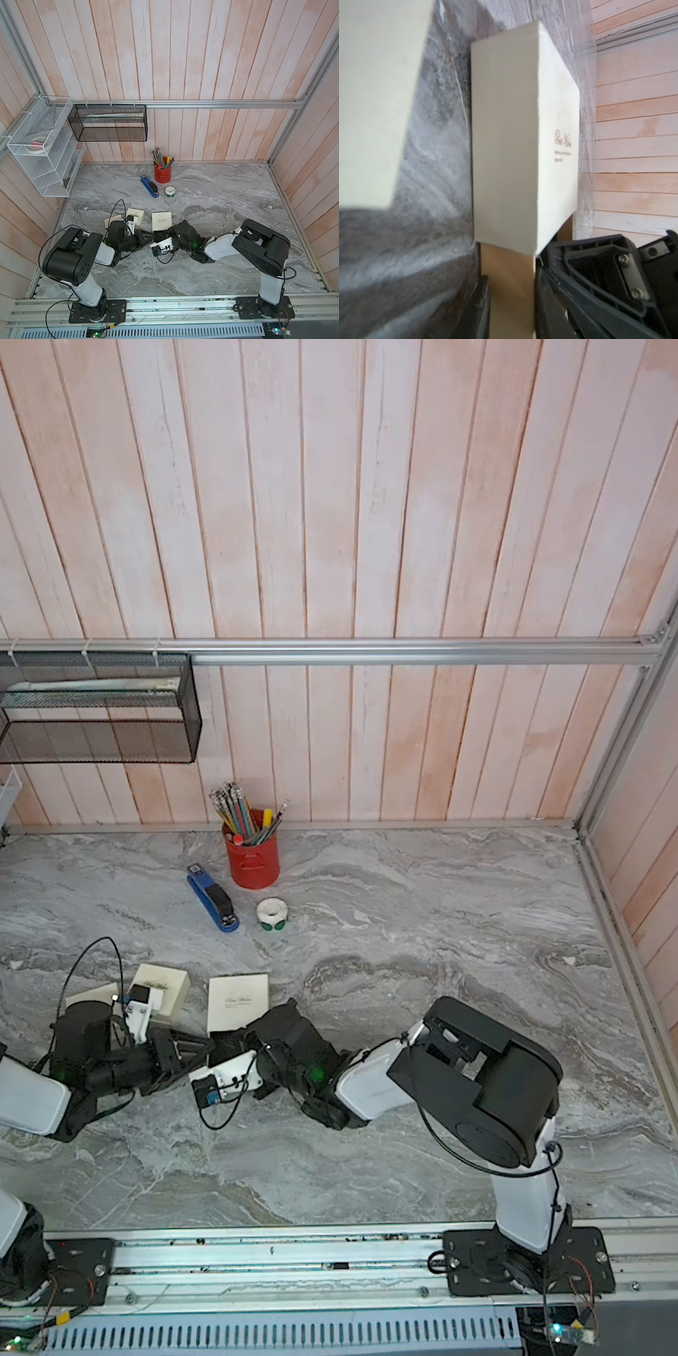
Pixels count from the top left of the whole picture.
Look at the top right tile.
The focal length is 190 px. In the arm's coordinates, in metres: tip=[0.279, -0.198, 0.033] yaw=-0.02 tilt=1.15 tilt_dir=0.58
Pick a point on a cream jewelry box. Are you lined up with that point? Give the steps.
Cream jewelry box: at (525, 140)
Where the gripper would land if lowered vertically: (482, 273)
Gap right in the image ≈ -0.013 m, ignoring height (the point only appears right of the landing spot because of the viewpoint)
Gap up in the image ≈ 0.063 m
Image right, in the arm's axes = (cos(yaw), sin(yaw)) = (cos(-0.02), sin(-0.02)) = (1.000, -0.020)
Image up, in the arm's axes = (-sin(yaw), cos(yaw)) = (0.020, 1.000)
Move = gap right * image right + gap up * image up = -0.013 * (1.000, -0.020) + 0.063 * (0.020, 1.000) = (-0.012, 0.063) m
Goal = tip + move = (0.279, -0.198) + (-0.012, 0.063) = (0.267, -0.135) m
Length of the move = sqrt((-0.012)^2 + 0.063^2) = 0.064 m
Lined up (within 0.02 m)? 0.064 >= 0.02, so no
